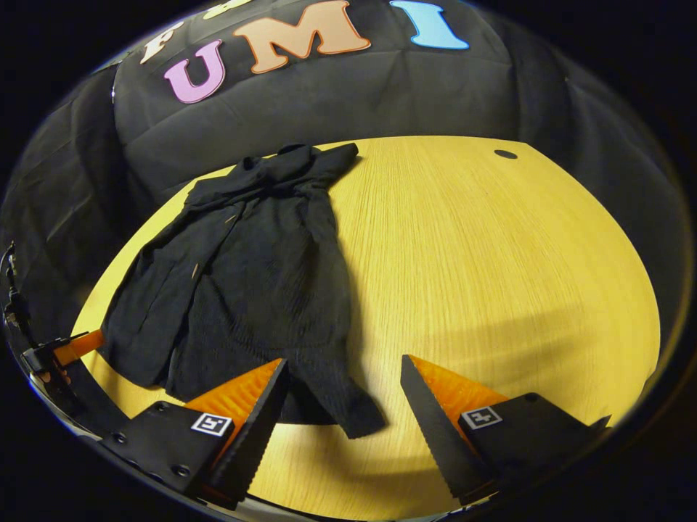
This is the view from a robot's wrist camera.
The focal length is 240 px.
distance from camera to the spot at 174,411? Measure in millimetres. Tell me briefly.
About 55 mm.
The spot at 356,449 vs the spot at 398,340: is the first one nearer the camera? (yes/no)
yes
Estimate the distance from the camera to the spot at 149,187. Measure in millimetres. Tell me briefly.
The depth is 796 mm.
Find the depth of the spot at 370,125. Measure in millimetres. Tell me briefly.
I'd say 583 mm.
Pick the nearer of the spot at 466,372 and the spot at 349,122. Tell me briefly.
The spot at 466,372.
